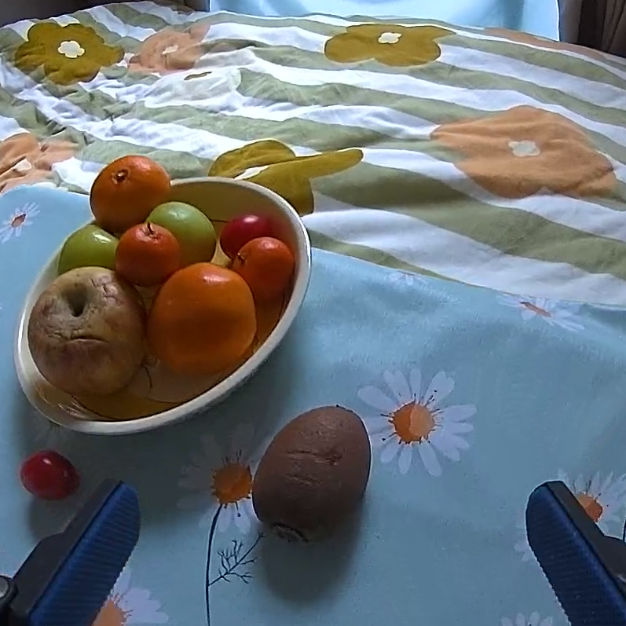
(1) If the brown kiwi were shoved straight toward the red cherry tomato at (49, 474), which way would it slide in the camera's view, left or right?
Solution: left
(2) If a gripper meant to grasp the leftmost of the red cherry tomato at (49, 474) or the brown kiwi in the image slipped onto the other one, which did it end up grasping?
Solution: the brown kiwi
